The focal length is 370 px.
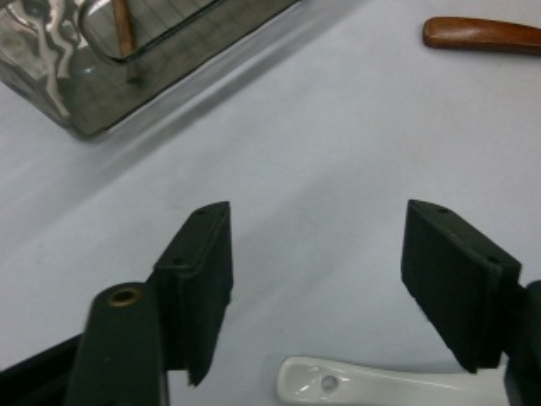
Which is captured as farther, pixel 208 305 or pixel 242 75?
pixel 242 75

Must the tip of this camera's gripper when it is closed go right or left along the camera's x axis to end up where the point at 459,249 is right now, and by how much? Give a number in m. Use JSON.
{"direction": "right", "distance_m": 0.024}

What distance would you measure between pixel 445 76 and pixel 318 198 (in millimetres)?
93

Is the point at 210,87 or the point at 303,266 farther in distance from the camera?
the point at 210,87

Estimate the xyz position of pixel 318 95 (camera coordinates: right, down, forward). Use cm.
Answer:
(2.4, -5.3, 18.2)

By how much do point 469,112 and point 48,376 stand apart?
7.49 inches

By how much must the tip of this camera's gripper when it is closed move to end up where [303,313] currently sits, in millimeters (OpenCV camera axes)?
(-2, 38, 39)

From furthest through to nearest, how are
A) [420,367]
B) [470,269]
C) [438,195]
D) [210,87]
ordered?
[210,87] > [438,195] > [420,367] > [470,269]

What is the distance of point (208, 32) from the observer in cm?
17.0

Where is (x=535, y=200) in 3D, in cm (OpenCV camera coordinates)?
(12.1, -0.1, 16.1)

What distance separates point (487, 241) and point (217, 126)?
0.440 feet

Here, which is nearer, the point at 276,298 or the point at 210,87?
the point at 276,298

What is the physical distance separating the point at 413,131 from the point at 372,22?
66 mm

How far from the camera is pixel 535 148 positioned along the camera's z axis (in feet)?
0.551

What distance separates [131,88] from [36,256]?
0.084m

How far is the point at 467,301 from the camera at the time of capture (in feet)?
0.236

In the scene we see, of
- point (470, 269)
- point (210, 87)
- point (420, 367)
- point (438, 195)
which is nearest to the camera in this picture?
point (470, 269)

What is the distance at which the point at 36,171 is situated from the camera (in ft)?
0.578

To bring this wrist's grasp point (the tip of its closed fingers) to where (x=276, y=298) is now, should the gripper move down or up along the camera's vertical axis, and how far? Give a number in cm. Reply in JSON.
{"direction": "down", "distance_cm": 3.3}

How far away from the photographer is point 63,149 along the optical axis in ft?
0.587

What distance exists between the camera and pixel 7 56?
12.1 centimetres

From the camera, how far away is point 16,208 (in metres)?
0.171

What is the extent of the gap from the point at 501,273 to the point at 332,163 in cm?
11.1

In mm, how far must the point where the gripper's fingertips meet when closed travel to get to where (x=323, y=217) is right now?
51

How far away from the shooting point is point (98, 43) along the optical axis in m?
0.139

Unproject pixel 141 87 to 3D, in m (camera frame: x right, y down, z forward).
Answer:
(-0.058, -0.053, 0.169)

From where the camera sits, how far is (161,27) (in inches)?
5.96
